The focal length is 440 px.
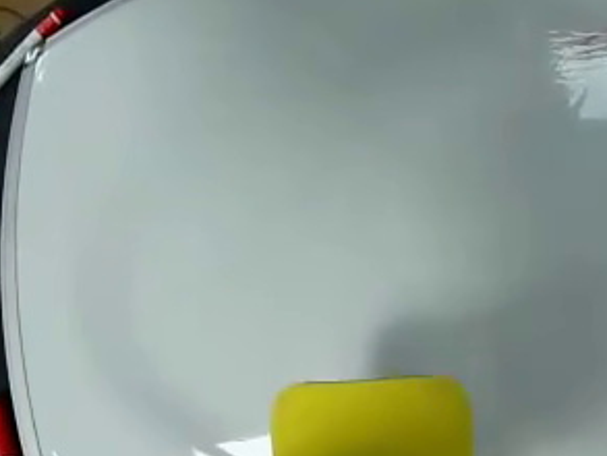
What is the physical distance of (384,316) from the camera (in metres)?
0.175

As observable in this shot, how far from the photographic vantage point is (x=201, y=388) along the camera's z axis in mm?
183

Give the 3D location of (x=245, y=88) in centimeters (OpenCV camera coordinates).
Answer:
(-3.3, -7.6, 22.6)

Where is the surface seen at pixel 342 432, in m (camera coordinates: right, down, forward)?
(0.008, 0.044, 0.086)

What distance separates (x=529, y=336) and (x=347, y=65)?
0.522 feet

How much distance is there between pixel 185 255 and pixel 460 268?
0.126 metres

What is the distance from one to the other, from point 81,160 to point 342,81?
157mm

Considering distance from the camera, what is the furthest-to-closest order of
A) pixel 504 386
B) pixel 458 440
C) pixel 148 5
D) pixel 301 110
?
pixel 148 5 > pixel 301 110 > pixel 504 386 > pixel 458 440

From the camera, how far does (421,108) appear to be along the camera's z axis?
201 millimetres

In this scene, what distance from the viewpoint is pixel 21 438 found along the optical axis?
199 millimetres

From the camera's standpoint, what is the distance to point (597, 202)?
17.0cm

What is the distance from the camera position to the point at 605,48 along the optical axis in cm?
19.3

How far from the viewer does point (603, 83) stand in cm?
18.7

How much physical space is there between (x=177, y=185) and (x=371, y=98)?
0.105 m

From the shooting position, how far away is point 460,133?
193 mm

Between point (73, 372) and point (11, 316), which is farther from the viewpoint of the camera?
point (11, 316)

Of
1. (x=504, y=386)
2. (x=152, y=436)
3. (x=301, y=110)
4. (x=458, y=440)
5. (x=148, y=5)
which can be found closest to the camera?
(x=458, y=440)

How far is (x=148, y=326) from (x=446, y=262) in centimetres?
14.1

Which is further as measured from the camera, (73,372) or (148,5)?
(148,5)

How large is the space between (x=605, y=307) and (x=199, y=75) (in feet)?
0.786

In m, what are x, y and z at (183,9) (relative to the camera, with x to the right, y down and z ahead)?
(-0.085, -0.149, 0.262)

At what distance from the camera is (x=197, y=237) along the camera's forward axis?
205mm

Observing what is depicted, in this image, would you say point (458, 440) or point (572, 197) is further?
point (572, 197)
